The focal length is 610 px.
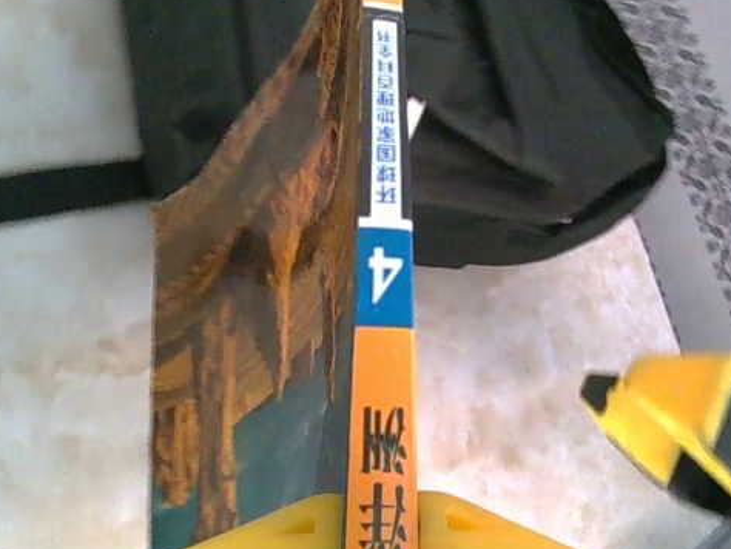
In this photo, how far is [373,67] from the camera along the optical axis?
10.0 centimetres

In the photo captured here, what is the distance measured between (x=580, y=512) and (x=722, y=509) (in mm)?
217

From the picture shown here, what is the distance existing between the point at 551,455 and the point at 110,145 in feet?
1.257

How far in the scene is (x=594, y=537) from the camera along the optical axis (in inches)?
18.66

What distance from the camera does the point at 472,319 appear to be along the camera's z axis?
46.8 cm

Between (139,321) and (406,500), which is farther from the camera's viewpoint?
(139,321)

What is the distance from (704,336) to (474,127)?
0.538 meters

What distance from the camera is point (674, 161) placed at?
0.739 metres

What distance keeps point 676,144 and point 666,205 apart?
7.4 centimetres

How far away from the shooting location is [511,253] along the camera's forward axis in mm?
416

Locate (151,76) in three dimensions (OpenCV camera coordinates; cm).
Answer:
(-10.8, -10.0, 31.1)

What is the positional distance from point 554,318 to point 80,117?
0.402 meters

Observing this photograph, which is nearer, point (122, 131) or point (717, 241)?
point (122, 131)

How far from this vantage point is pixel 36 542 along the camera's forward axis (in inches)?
9.80

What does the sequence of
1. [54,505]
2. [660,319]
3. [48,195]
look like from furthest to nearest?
[660,319] > [48,195] > [54,505]

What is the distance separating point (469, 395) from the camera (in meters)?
0.438

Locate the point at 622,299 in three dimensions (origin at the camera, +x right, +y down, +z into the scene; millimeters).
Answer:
(267, 27, 626)

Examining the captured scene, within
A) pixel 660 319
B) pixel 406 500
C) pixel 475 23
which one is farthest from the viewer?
pixel 660 319

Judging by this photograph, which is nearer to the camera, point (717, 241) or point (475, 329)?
point (475, 329)

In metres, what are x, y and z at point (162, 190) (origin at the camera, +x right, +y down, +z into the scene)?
(-0.101, -0.042, 0.307)

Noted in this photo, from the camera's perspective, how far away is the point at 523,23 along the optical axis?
1.431ft

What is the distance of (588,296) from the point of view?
23.05 inches

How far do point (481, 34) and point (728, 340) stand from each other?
529mm
